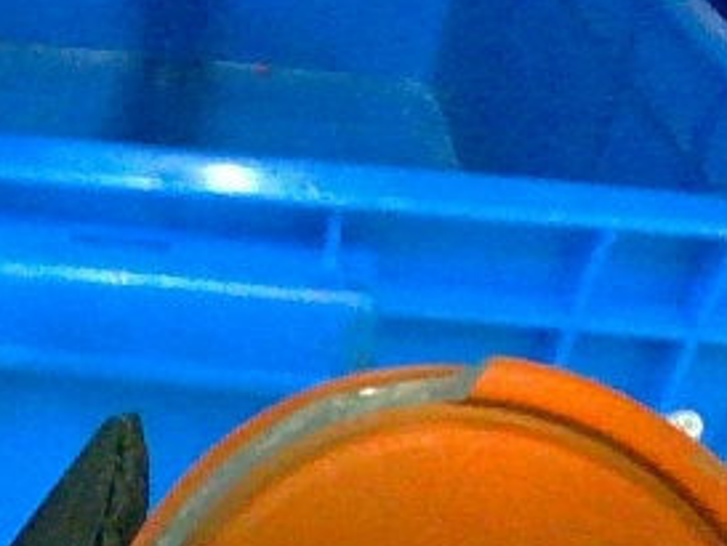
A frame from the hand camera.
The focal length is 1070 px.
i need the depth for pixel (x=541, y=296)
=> Around 22.3 cm.
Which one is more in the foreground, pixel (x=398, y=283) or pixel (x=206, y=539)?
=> Pixel (x=206, y=539).
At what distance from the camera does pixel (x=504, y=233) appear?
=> Around 21.2 cm.
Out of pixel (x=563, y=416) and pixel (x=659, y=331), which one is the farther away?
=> Pixel (x=659, y=331).
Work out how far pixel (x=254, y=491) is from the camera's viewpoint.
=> Around 6.6 cm.
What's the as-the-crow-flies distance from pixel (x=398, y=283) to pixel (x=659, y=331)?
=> Around 5.5 cm.
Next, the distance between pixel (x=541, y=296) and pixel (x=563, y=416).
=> Around 15.7 cm.
